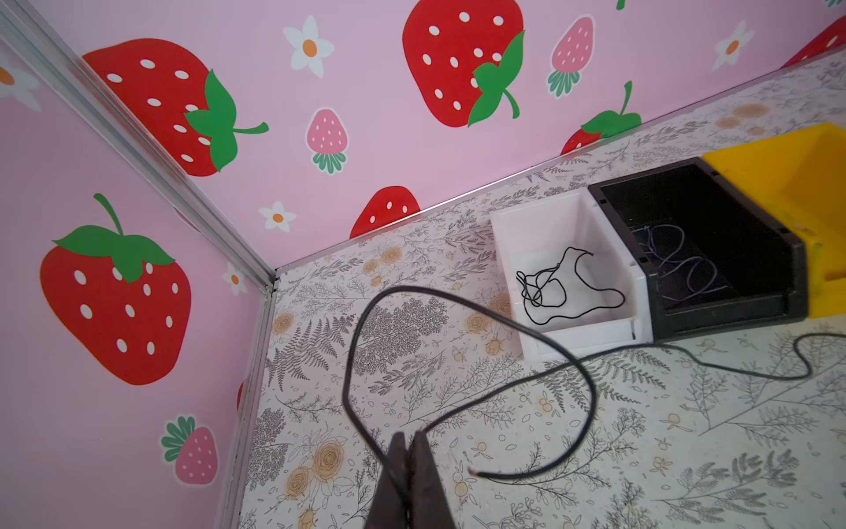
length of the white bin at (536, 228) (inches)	7.2
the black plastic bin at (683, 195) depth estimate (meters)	0.360
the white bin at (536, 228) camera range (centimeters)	40.5
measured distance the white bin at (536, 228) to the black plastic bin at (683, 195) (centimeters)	17.0
